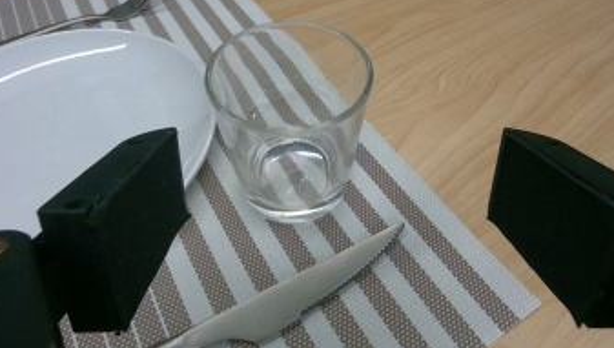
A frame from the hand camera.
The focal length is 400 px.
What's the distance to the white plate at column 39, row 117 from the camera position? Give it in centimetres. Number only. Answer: 27.3
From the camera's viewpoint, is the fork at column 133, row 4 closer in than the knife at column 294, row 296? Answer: no
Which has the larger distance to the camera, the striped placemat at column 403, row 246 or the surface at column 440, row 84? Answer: surface at column 440, row 84
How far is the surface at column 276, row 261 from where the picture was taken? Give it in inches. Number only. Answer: 8.4
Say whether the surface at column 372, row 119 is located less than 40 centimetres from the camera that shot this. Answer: yes
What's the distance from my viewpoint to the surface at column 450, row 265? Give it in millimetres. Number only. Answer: 210
